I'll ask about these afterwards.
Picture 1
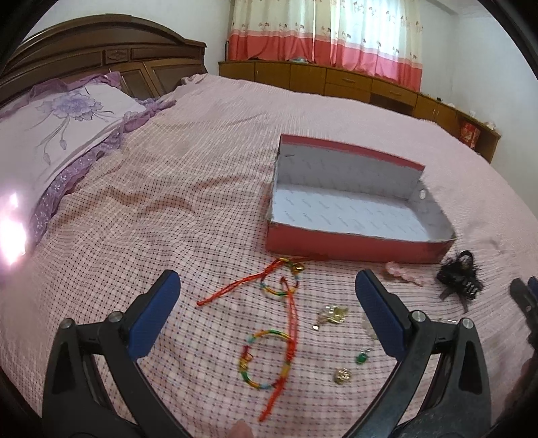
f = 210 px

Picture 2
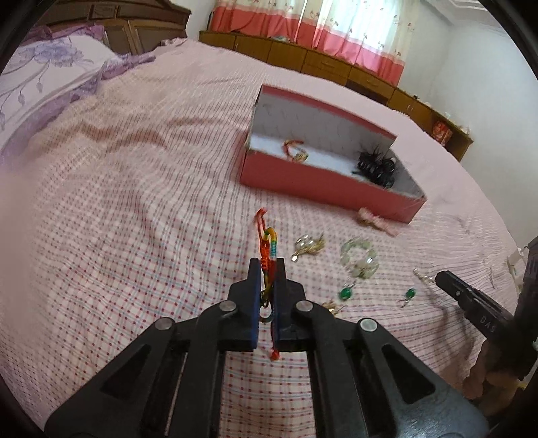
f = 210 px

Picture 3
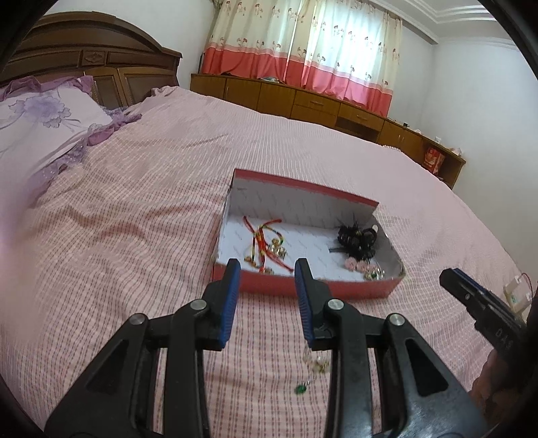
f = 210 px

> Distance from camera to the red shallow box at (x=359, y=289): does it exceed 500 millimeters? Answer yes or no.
No
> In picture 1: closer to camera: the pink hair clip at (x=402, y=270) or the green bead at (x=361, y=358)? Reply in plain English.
Pretty sure it's the green bead.
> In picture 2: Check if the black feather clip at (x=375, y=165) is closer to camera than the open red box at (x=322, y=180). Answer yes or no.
No
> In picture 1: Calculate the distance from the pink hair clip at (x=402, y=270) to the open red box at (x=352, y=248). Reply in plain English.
Roughly 79 millimeters in a straight line.
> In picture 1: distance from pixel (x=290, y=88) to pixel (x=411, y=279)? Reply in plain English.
Around 2174 millimeters, point to point.
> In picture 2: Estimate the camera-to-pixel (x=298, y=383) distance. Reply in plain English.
Roughly 98 millimeters.
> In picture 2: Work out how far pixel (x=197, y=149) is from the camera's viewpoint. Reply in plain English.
Approximately 259 millimeters.
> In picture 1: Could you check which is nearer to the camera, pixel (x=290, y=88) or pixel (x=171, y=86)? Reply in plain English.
Should be pixel (x=171, y=86).
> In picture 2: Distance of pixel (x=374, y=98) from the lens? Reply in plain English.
I'd say 1917 millimeters.
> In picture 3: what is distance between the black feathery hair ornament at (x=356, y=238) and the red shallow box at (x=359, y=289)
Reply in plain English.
Just about 110 millimeters.
